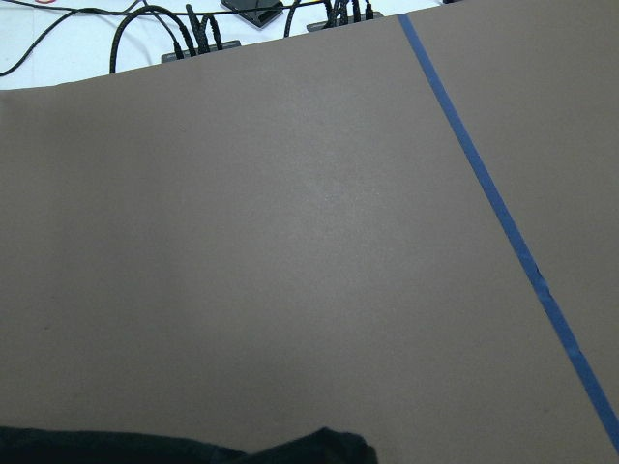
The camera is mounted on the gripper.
Is it the surface at x=22, y=283 or the surface at x=384, y=41 that's closer to the camera?
a) the surface at x=384, y=41 b) the surface at x=22, y=283
-> b) the surface at x=22, y=283
Quick one: depth of the surface at x=144, y=203?
a) 61 centimeters b) 33 centimeters c) 18 centimeters d) 10 centimeters
-> b) 33 centimeters
How far is the surface at x=265, y=399 away from the surface at x=475, y=254?
a) 8 centimeters b) 4 centimeters c) 37 centimeters d) 17 centimeters
-> d) 17 centimeters
Report the point-to-point distance between the surface at x=22, y=283 and the surface at x=373, y=62.
a) 70 centimeters b) 32 centimeters
-> b) 32 centimeters
How far does the surface at x=373, y=62 lie from the point of view of this shot?
a) 21 centimeters b) 6 centimeters c) 39 centimeters d) 11 centimeters
-> c) 39 centimeters
The surface at x=343, y=74 is how far from the camera?
a) 11 centimeters b) 73 centimeters c) 39 centimeters d) 21 centimeters
-> c) 39 centimeters
If I'm looking through this camera, how far away is the surface at x=475, y=254?
a) 31 centimeters b) 130 centimeters c) 64 centimeters
-> a) 31 centimeters
Estimate depth: the surface at x=265, y=399.
a) 17 centimeters b) 43 centimeters c) 27 centimeters
-> c) 27 centimeters
